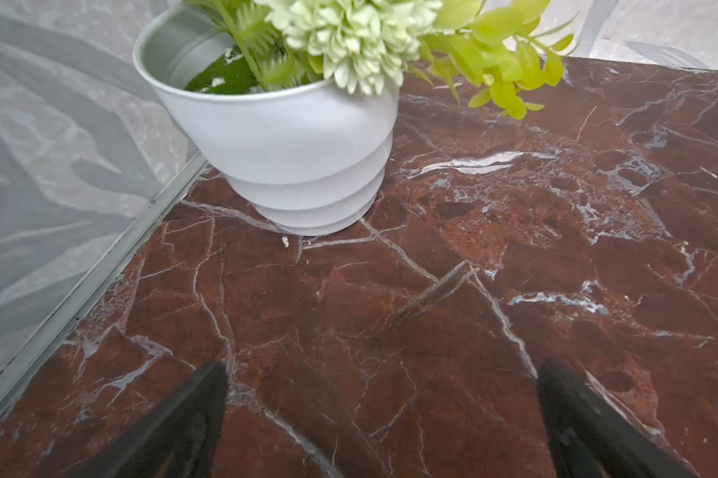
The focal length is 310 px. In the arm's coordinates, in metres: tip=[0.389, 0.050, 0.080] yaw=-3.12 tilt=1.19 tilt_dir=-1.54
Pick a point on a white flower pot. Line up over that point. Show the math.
White flower pot: at (290, 143)
Where the gripper would land: (389, 418)
Gap right in the picture ≈ -0.039 m
Gap up in the picture ≈ 0.079 m
Picture right, in the arm's axes = (cos(yaw), sin(yaw)) = (cos(-3.12), sin(-3.12)) = (-1.000, -0.022)
Picture up, in the arm's axes = (-sin(yaw), cos(yaw)) = (0.022, -1.000)
Move = gap right × picture right + gap up × picture up = -0.039 × (-1.000, -0.022) + 0.079 × (0.022, -1.000) = (0.041, -0.078) m
Goal = tip + move = (0.389, 0.050) + (0.041, -0.078) = (0.430, -0.028) m
Length of the move = √(0.041² + (-0.078)²) = 0.088 m
Lined up already (within 0.02 m)? 0.088 ≥ 0.02, so no
